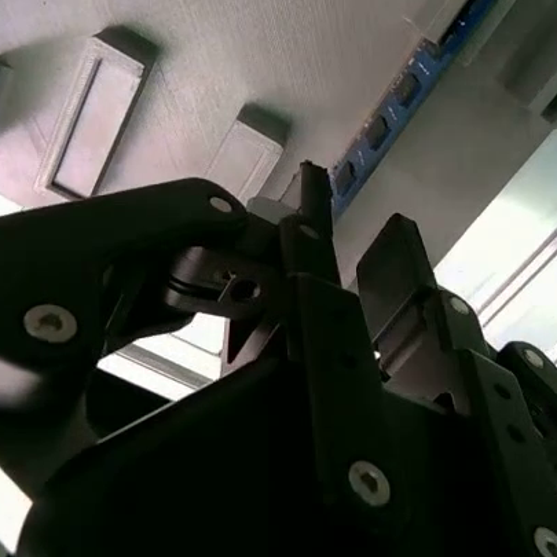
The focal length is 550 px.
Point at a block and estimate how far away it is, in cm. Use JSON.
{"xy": [117, 61], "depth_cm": 15.7}
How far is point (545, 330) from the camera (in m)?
0.226
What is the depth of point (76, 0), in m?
0.159
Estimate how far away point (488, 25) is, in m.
0.137
